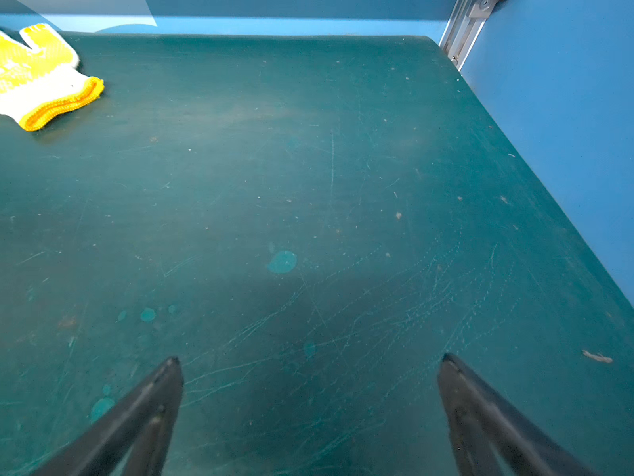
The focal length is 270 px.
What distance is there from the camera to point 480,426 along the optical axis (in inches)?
2.94

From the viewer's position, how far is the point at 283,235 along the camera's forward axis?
20.0cm

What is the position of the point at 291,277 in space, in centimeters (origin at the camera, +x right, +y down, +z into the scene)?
(-1.8, 2.5, 18.4)

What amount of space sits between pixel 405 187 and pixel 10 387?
0.287m

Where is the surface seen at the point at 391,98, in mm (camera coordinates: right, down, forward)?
(86, -152, 313)

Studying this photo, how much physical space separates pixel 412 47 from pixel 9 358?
0.512 metres

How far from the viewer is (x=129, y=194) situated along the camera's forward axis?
0.202 meters

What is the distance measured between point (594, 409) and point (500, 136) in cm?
23.7

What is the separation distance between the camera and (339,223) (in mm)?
212

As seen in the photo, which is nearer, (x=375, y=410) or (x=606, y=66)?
(x=375, y=410)

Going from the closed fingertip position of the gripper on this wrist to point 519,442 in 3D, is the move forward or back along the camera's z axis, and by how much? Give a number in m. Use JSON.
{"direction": "back", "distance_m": 0.038}

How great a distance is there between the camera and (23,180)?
0.196m

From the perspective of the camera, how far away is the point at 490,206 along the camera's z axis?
24.0cm

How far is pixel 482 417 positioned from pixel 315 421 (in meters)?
0.098

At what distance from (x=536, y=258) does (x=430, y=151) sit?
123 millimetres

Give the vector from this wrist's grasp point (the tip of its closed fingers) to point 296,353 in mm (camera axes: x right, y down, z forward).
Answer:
(-12, 15, 65)

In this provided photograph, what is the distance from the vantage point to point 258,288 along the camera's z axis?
0.177 metres

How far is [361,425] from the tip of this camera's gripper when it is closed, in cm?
7.2

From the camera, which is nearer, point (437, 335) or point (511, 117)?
point (437, 335)

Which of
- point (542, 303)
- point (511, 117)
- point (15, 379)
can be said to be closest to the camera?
point (15, 379)

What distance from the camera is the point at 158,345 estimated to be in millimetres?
152

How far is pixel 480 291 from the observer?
0.645ft

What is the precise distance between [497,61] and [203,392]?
0.465 meters

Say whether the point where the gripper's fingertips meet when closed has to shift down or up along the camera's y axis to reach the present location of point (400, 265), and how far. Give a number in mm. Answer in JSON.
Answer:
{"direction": "up", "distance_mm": 31}

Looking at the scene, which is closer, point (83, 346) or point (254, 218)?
point (83, 346)

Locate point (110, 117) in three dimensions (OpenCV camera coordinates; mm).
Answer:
(-200, -109, 244)

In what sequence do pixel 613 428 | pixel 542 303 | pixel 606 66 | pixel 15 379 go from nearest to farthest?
pixel 15 379 → pixel 613 428 → pixel 542 303 → pixel 606 66
